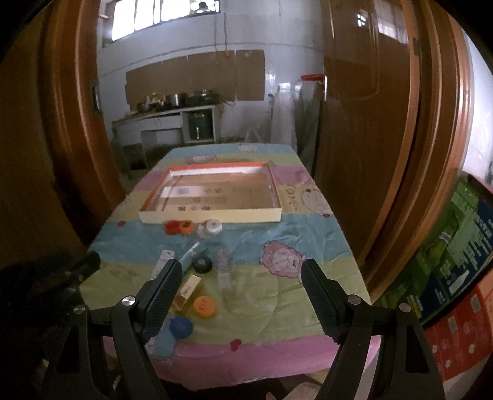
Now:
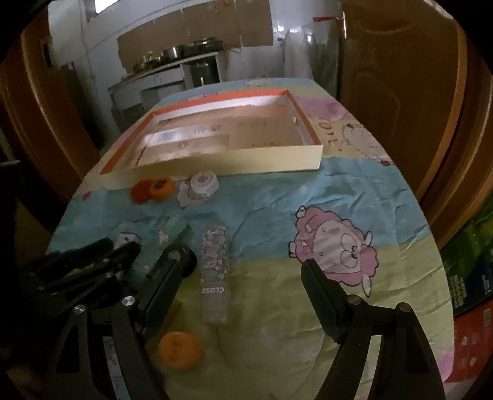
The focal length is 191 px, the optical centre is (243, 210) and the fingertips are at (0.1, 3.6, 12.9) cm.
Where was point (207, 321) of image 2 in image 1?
[221, 288]
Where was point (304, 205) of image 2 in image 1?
[269, 240]
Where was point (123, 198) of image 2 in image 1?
[156, 230]
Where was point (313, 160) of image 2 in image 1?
[276, 216]
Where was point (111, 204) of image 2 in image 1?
[147, 232]
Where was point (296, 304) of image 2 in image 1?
[263, 283]
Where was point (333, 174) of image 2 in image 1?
[288, 224]
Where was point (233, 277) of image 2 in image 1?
[232, 272]
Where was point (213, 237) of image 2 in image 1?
[223, 251]
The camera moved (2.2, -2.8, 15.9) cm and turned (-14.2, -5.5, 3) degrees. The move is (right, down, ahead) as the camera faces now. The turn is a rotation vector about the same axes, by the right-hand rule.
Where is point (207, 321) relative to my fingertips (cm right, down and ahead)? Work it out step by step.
Match in image 1: (221, 288)
Lens distortion: significant, but it mostly cancels in the depth
Corrected for the turn = (221, 288) rotated by (14.2, 5.5, -3) degrees = (243, 237)
Disparity in y = 237 - 321 = -84 px
Pixels from centre = 237 - 210 = 27 px
Depth = (focal length * move down - pixels from centre * move ahead) / disparity = (191 * (-2.8) - 27 * 15.9) / (-84) = (-534.8 - 429.3) / (-84) = -964.1 / (-84) = 11.5 cm
Right of the camera: about -2.5 cm
Down from the camera: about 7.7 cm
Offset = (right, down, depth) - fingertips = (-2.5, 7.7, 11.5) - (0.1, 3.6, 12.9) = (-2.6, 4.1, -1.4) cm
Between the fingers? no
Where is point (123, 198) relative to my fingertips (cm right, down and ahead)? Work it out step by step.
Match in image 1: (156, 230)
Lens distortion: too large to triangulate
Depth by eye: about 21.9 cm
Right of the camera: about -16.0 cm
Down from the camera: about -1.6 cm
Offset = (right, down, depth) - fingertips = (-16.0, -1.6, 21.9) - (0.1, 3.6, 12.9) = (-16.1, -5.2, 9.0) cm
Between the fingers? no
